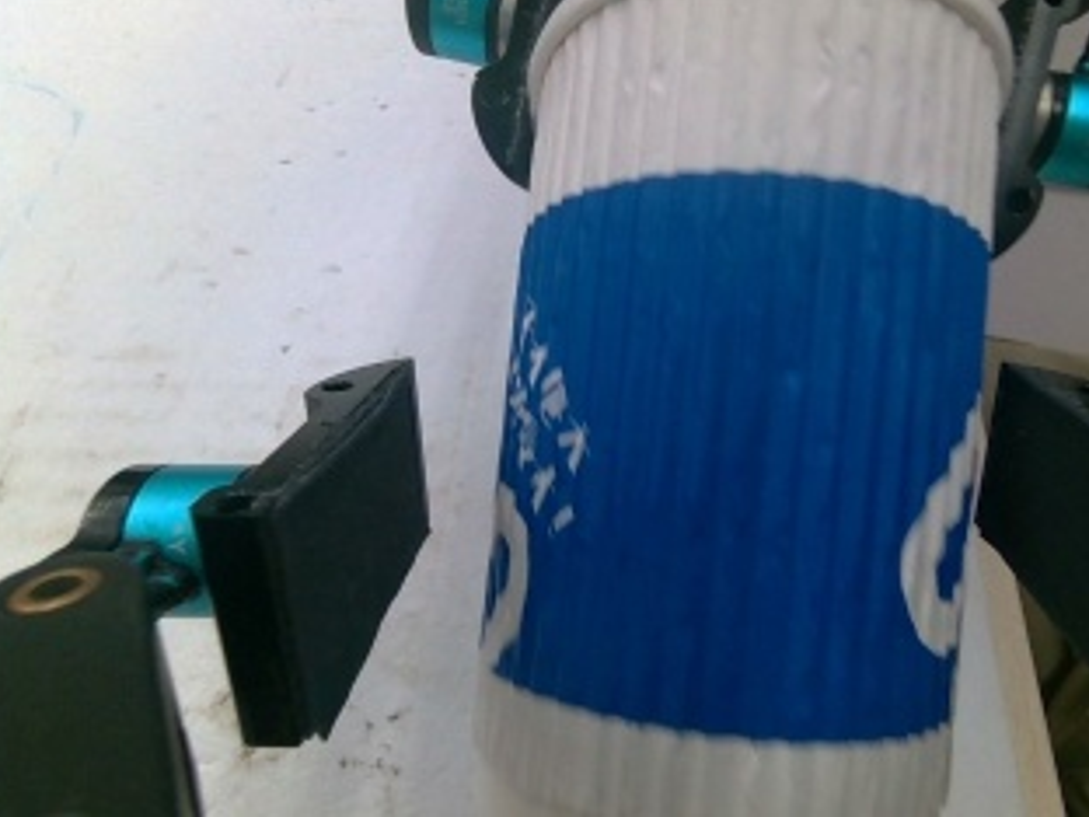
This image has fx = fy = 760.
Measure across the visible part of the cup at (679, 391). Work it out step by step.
Real size: about 5.2 cm
Edges: (507, 378), (976, 414)
Size in the image = sqrt((976 - 507)^2 + (414 - 378)^2) = 470 px
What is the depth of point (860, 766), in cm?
7.3
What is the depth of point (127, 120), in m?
0.276
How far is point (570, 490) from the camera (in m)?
0.078
